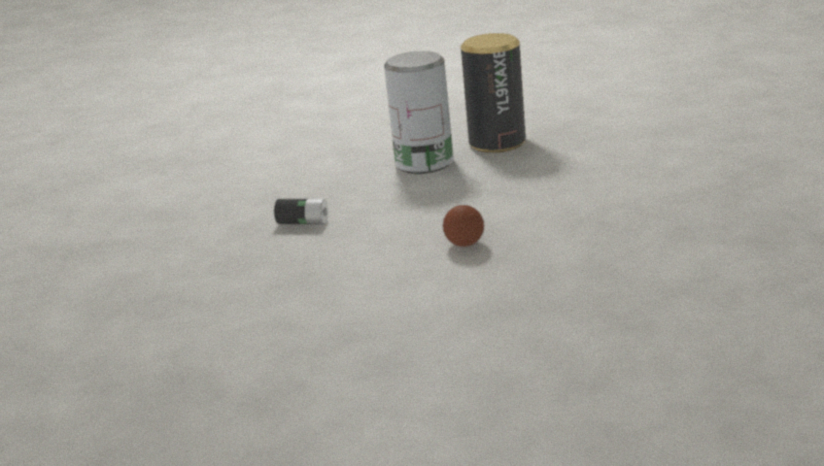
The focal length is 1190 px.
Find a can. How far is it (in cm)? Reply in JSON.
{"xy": [494, 92], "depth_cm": 130.4}
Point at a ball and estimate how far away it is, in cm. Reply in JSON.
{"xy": [463, 225], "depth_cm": 110.2}
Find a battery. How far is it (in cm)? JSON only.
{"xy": [300, 211], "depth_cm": 119.6}
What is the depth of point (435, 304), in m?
1.029
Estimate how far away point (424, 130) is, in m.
1.278
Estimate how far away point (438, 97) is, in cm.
127.2
